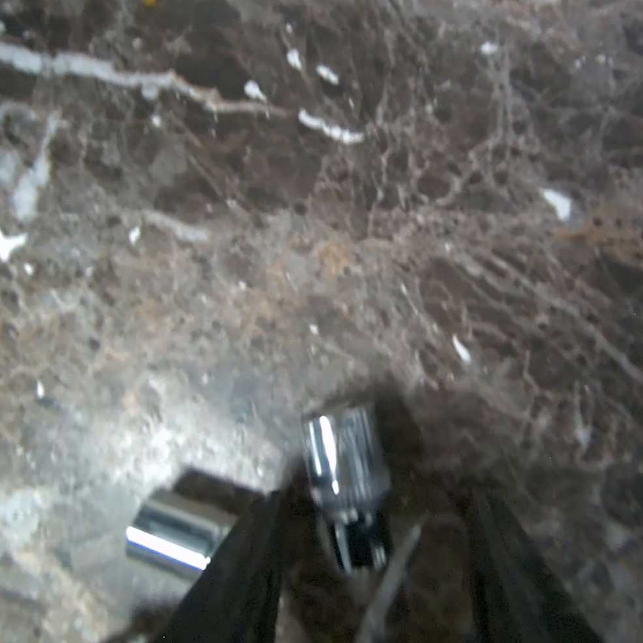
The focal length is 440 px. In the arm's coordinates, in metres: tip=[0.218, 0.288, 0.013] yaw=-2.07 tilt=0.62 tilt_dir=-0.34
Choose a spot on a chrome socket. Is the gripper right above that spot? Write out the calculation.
Chrome socket: pixel (344, 461)
Spot straight below the gripper: (371, 512)
Error right in the picture ≈ -0.005 m
Error up in the picture ≈ 0.012 m
Picture right, in the arm's axes = (cos(yaw), sin(yaw)) = (cos(-2.07), sin(-2.07)) = (-0.479, -0.878)
Picture up, in the arm's axes = (-sin(yaw), cos(yaw)) = (0.878, -0.479)
Move = error right · picture right + error up · picture up = -0.005 · (-0.479, -0.878) + 0.012 · (0.878, -0.479) = (0.013, -0.001) m
Target = tip + move = (0.218, 0.288) + (0.013, -0.001) = (0.231, 0.287) m
Distance to move = √(0.013² + (-0.001)²) = 0.013 m
Lined up (within 0.02 m)? 0.013 < 0.02, so yes
